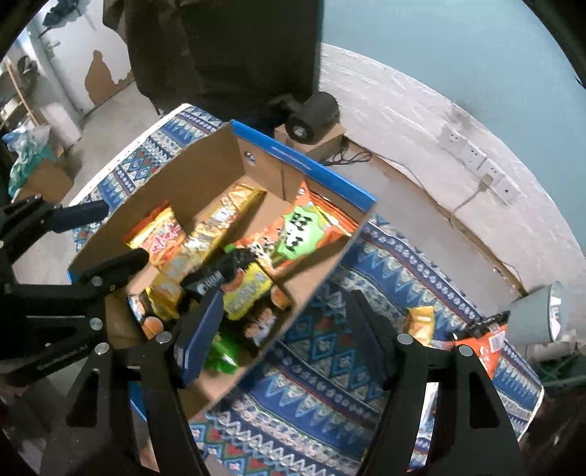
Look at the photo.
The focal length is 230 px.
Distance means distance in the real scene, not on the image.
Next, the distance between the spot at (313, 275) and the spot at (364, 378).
About 15.4 cm.
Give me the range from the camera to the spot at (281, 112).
That's 73.1 cm.
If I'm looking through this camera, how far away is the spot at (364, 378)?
Approximately 23.2 cm.
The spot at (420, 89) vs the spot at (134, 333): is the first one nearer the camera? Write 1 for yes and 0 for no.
0
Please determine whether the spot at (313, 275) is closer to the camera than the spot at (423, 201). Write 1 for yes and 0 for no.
1
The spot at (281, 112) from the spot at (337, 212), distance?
It's about 65.6 cm.
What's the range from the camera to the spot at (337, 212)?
Its depth is about 23.6 cm.
